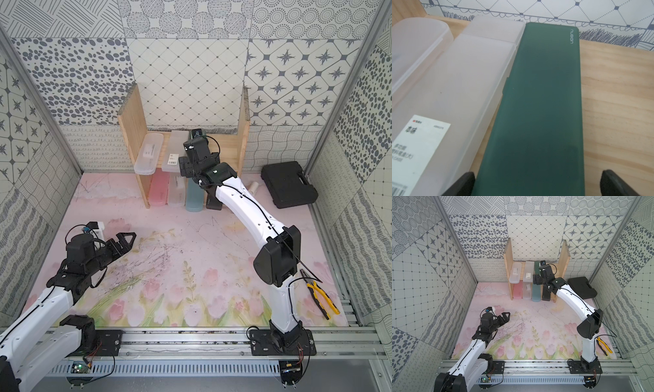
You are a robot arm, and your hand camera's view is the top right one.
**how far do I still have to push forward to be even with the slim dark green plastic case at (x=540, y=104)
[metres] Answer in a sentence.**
Counting only the direction the gripper points, the slim dark green plastic case at (x=540, y=104) is ahead of the jaw tips by 0.040 metres.

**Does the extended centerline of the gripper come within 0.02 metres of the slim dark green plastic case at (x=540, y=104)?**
no

